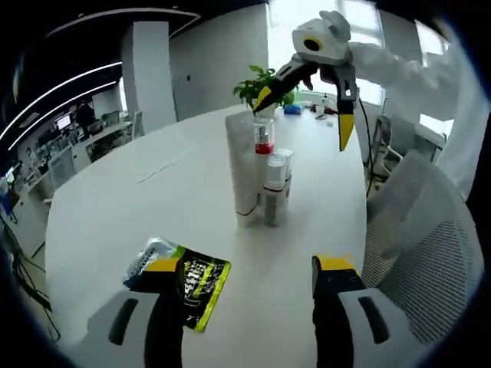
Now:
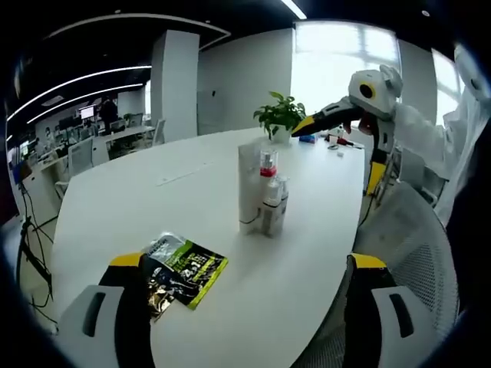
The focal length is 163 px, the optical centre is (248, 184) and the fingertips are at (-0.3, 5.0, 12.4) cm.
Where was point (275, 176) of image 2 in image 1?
[274, 153]
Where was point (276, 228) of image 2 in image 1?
[281, 216]
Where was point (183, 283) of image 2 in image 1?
[183, 302]
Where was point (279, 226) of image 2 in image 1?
[284, 213]
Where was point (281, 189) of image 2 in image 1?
[284, 168]
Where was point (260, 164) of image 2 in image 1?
[254, 139]
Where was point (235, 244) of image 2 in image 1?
[236, 242]
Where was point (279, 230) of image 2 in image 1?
[284, 217]
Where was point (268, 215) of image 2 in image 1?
[272, 202]
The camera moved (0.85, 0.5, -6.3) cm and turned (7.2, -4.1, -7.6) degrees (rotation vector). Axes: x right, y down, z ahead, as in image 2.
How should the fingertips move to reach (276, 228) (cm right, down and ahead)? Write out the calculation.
In image 1: (281, 216)
Lens distortion: too large to triangulate
Depth ≈ 33.0 cm
Right of the camera ≈ 5.8 cm
Down from the camera ≈ 9.3 cm
Offset = (right, down, depth) − fingertips = (5.8, 9.3, 33.0) − (-0.3, 5.0, 12.4) = (6.1, 4.3, 20.6) cm
Between the fingers? no
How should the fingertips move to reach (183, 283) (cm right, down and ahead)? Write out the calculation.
In image 1: (183, 302)
Lens distortion: too large to triangulate
Depth ≈ 21.4 cm
Right of the camera ≈ -10.7 cm
Down from the camera ≈ 16.2 cm
Offset = (right, down, depth) − fingertips = (-10.7, 16.2, 21.4) − (-0.3, 5.0, 12.4) = (-10.4, 11.2, 9.0) cm
Between the fingers? no
